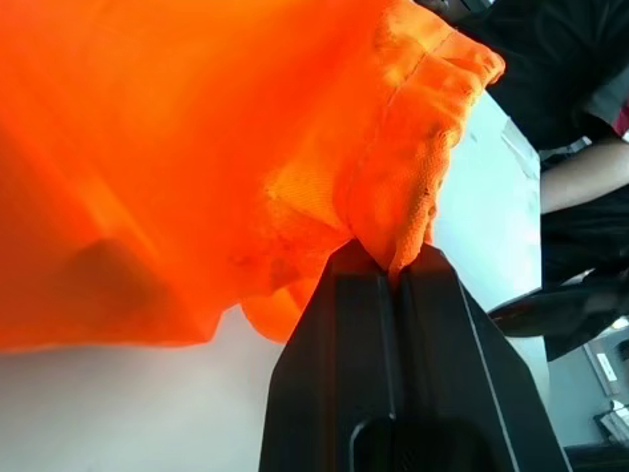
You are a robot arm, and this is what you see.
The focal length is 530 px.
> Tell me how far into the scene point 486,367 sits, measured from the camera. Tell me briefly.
It's 0.063 m away.
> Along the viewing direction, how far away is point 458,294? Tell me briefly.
0.071 m or so.
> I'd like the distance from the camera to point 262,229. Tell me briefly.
I'd say 0.108 m.
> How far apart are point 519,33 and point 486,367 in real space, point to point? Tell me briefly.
0.886 m or so.
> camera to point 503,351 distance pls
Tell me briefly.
Maybe 0.066 m.
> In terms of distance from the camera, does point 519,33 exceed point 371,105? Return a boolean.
true
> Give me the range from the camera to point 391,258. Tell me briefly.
It's about 0.078 m away.
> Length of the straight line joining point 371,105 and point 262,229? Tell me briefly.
It's about 0.034 m.
